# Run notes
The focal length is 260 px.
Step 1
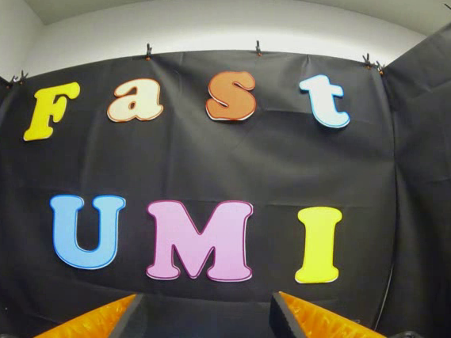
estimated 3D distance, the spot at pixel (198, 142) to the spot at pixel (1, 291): 118.1 cm
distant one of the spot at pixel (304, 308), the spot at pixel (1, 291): the spot at pixel (1, 291)
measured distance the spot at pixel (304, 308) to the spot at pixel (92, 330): 10.8 cm
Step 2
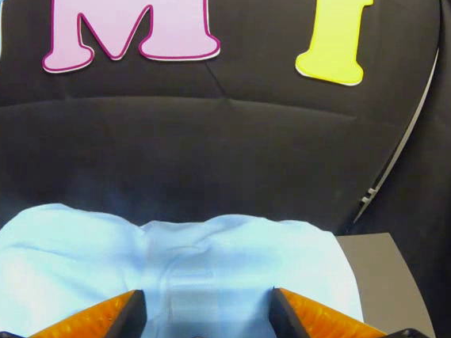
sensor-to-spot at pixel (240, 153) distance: 54.3 cm
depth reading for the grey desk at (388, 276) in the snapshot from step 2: 17.0 cm
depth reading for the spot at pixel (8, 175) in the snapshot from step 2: 50.3 cm
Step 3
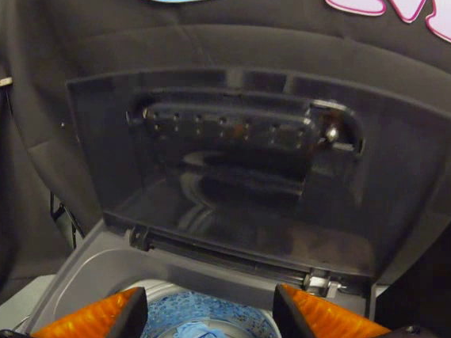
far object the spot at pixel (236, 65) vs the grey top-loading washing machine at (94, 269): the spot at pixel (236, 65)
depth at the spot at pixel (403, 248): 20.0 cm
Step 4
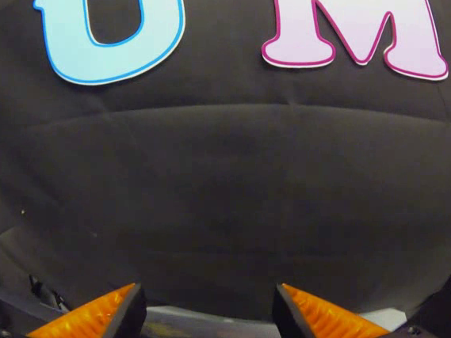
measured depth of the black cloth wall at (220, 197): 49.3 cm
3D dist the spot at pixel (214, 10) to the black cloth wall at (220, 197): 38.5 cm
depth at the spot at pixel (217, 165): 46.3 cm
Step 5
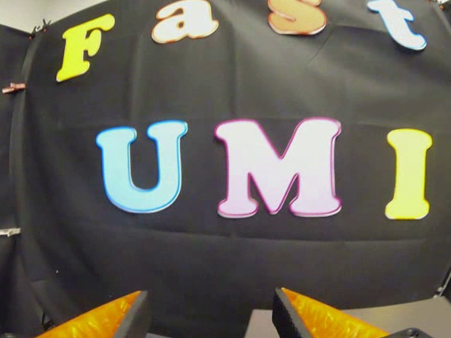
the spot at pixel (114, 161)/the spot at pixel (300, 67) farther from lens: the spot at pixel (114, 161)
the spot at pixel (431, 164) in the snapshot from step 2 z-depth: 51.7 cm
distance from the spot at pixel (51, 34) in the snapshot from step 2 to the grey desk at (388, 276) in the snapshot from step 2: 65.3 cm
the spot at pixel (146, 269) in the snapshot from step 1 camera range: 78.5 cm
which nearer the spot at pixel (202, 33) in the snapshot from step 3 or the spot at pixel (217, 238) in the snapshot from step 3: the spot at pixel (217, 238) in the snapshot from step 3
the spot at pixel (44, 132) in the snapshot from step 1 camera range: 97.7 cm
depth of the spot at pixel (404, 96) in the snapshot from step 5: 63.7 cm
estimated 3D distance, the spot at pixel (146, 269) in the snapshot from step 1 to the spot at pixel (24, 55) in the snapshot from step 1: 238.3 cm
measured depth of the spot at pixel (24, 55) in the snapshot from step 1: 160.0 cm
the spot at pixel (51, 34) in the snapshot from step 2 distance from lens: 35.3 cm
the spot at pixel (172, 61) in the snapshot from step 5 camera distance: 79.6 cm
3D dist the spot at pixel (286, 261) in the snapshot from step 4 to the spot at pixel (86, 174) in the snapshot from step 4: 50.3 cm
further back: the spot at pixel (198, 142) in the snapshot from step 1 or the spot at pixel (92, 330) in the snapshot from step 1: the spot at pixel (198, 142) in the snapshot from step 1
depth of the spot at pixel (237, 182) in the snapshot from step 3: 22.8 cm
